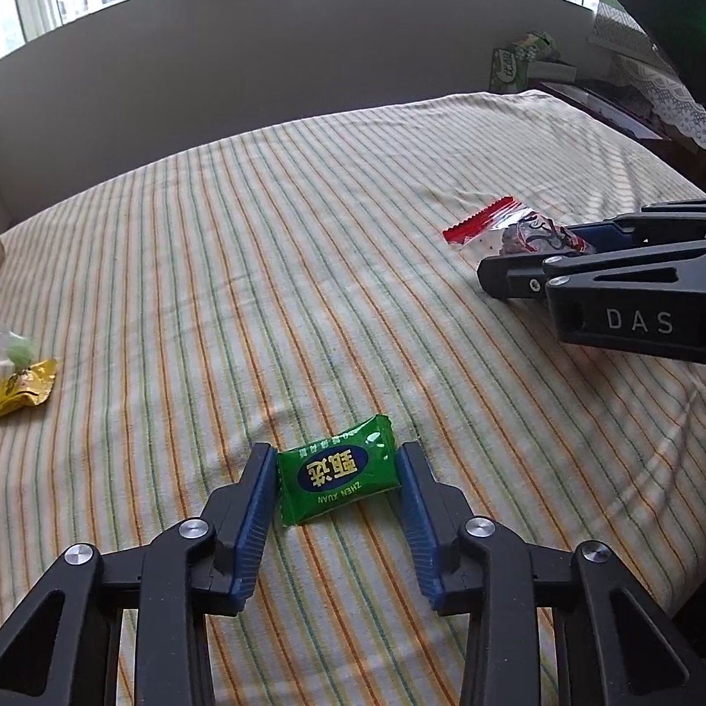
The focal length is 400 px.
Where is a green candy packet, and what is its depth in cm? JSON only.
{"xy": [338, 476], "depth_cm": 11.3}
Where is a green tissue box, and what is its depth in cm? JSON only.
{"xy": [521, 58], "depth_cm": 60.4}
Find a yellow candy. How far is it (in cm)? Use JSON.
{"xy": [21, 389], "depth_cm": 13.9}
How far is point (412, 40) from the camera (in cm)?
61.4
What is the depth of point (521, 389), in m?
0.138
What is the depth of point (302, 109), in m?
0.666
